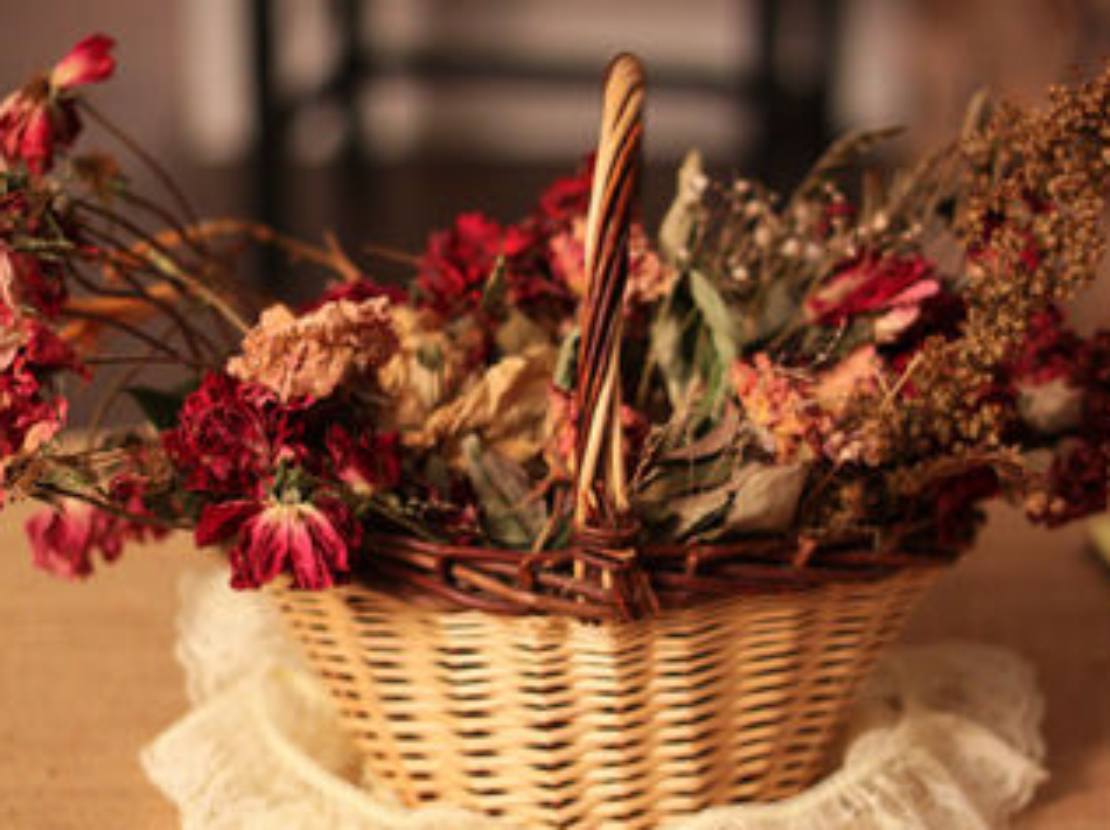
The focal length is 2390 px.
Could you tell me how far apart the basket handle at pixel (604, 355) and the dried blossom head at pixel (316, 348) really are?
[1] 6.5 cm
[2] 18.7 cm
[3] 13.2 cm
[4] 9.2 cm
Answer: 4
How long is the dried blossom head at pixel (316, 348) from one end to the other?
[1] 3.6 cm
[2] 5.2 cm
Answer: 2
